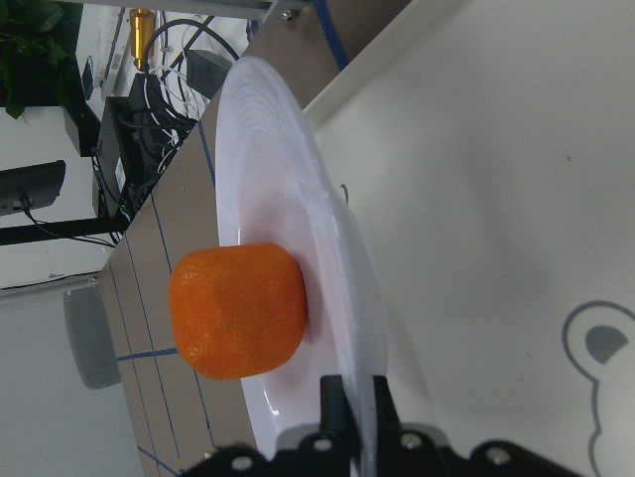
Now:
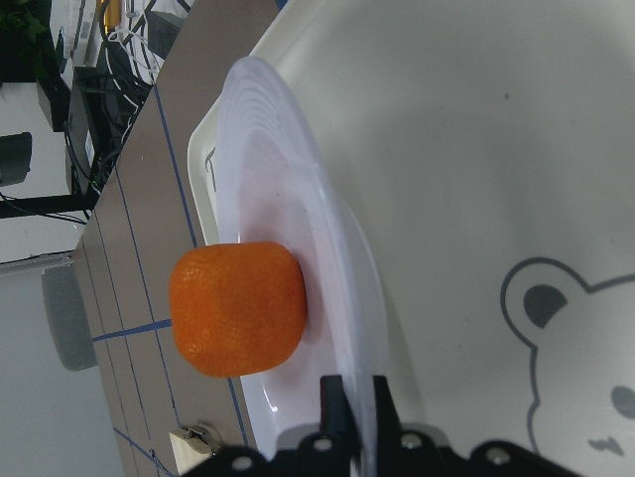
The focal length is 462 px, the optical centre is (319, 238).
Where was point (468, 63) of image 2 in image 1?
[530, 124]
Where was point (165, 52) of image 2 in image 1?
[204, 88]
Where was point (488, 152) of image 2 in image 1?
[549, 204]
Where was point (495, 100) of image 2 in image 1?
[556, 159]
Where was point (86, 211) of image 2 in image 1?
[113, 233]
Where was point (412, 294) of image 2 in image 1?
[471, 329]
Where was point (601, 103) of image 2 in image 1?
out of view
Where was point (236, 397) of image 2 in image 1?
hidden
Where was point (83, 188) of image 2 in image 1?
[112, 211]
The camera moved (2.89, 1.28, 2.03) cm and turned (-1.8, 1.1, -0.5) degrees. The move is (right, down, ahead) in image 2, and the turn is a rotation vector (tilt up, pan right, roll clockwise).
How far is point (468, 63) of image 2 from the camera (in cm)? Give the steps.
Match in image 1: (530, 124)
Lens distortion: small
Without the rotation = (530, 124) rotated by (1.8, -1.1, 0.5) degrees = (522, 111)
Parallax in x = 522 - 468 = 54 px
Pixels from centre = 522 - 319 = 203 px
Depth = (focal length × move right - pixels from centre × move ahead) / parallax = (462 × 2.89 - 203 × 2.03) / 54 = (1335.18 - 412.09) / 54 = 923.09 / 54 = 17.1 cm
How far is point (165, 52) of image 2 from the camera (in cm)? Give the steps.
Match in image 1: (204, 88)
Lens distortion: small
Without the rotation = (204, 88) rotated by (1.8, -1.1, 0.5) degrees = (195, 70)
Parallax in x = 195 - 165 = 30 px
Pixels from centre = 195 - 319 = -124 px
Depth = (focal length × move right - pixels from centre × move ahead) / parallax = (462 × 2.89 - (-124) × 2.03) / 30 = (1335.18 - (-251.72)) / 30 = 1586.9 / 30 = 52.9 cm
